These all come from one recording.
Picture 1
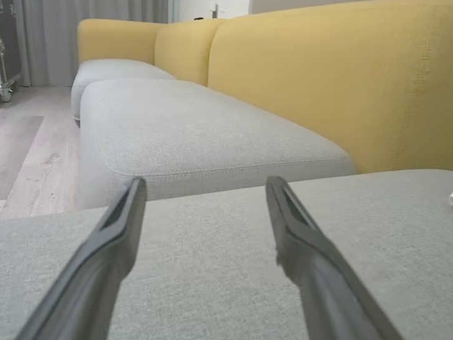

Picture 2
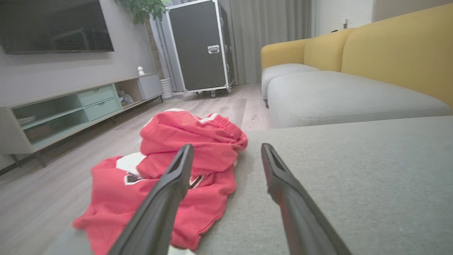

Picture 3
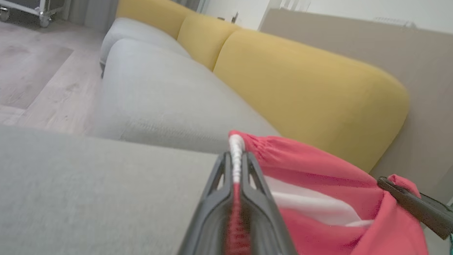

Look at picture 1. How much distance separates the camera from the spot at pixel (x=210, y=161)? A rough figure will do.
54 centimeters

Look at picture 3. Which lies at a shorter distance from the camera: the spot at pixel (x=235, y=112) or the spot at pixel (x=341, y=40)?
the spot at pixel (x=235, y=112)

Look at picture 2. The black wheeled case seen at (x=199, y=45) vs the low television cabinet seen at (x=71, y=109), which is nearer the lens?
the low television cabinet

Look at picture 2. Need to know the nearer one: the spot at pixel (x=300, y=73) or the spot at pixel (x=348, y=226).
the spot at pixel (x=348, y=226)

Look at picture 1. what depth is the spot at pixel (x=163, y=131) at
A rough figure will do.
61 centimeters

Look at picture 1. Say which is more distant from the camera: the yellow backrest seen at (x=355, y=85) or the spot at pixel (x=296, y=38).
the spot at pixel (x=296, y=38)

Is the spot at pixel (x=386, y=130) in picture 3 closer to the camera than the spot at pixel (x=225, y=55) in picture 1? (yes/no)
yes

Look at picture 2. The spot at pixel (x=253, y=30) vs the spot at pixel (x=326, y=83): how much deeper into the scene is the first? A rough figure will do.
231 centimeters

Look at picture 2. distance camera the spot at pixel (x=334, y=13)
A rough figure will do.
212 centimeters

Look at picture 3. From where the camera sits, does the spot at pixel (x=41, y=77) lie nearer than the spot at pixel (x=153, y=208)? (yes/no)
no

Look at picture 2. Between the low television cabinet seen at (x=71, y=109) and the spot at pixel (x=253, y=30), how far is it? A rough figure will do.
308 centimeters

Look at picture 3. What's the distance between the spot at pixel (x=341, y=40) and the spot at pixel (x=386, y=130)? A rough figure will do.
58 centimeters

